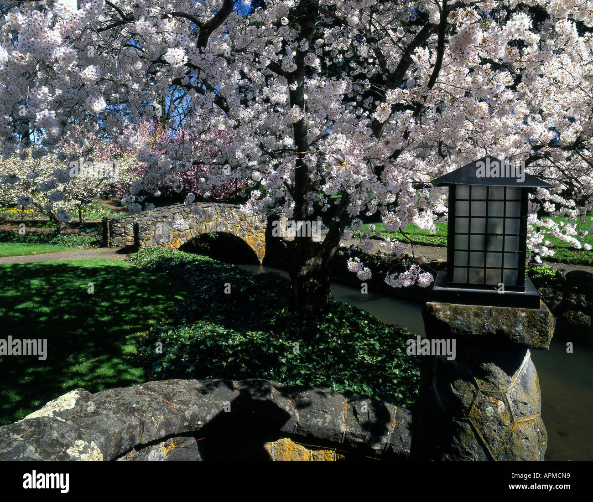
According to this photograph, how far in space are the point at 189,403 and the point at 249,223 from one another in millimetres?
14337

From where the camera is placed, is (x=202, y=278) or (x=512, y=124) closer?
(x=512, y=124)

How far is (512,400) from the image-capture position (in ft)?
7.88

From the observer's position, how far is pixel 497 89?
5.31 m

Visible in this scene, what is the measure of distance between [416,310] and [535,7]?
8.09 metres

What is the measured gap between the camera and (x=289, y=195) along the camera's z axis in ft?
27.2

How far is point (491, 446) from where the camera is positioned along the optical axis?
2355 mm

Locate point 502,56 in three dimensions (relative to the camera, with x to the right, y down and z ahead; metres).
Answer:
(2.54, -2.39, 5.00)

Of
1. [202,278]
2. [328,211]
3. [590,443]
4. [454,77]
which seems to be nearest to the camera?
[454,77]

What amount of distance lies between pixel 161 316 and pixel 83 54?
5.07 m

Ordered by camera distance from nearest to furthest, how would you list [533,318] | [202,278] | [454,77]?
[533,318]
[454,77]
[202,278]

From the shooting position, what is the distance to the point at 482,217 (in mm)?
2793

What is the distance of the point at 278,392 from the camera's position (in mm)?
3281

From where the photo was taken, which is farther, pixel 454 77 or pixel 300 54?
pixel 300 54

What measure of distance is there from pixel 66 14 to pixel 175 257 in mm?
9867

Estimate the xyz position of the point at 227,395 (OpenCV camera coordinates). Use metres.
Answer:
(-0.53, 1.10, 3.10)

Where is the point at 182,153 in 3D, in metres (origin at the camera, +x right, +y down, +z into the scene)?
(-1.73, -1.48, 6.18)

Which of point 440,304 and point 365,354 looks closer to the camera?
point 440,304

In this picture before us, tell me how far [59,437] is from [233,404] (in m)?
1.19

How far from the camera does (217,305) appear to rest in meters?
8.85

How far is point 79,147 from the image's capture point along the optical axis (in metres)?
6.26

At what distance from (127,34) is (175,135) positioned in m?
2.67

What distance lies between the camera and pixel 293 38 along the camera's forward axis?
7.25m
